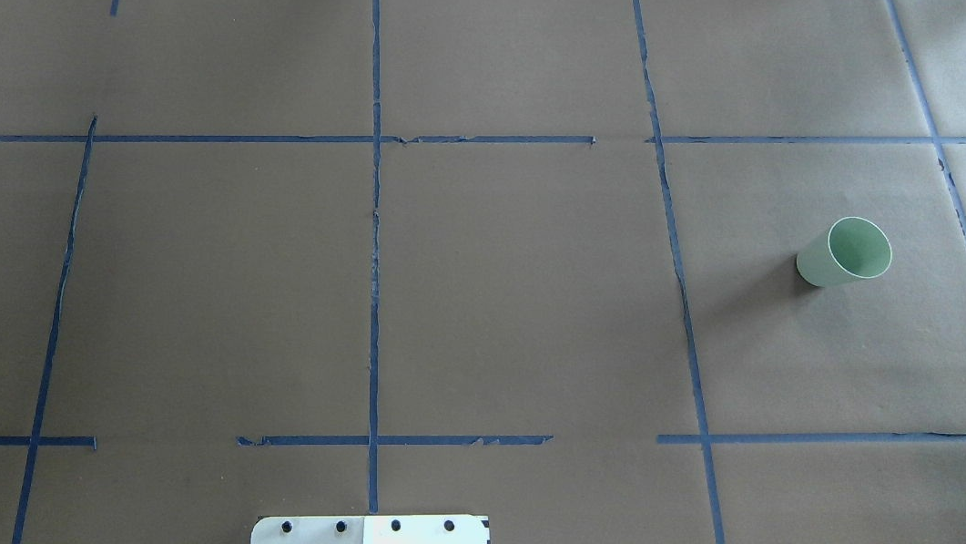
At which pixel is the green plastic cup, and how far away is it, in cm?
(852, 249), 80.6 cm
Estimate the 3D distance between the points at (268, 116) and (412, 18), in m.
0.27
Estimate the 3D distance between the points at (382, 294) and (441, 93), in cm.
31.1
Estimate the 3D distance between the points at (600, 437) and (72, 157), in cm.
78.6
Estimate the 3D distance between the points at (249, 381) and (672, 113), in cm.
68.8
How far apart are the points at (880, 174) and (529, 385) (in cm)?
58.8
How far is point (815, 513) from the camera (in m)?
0.73
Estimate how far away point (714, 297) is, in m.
0.82
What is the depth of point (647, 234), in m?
0.85
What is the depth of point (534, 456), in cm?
75.2
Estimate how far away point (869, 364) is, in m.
0.79
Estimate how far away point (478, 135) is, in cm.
90.1
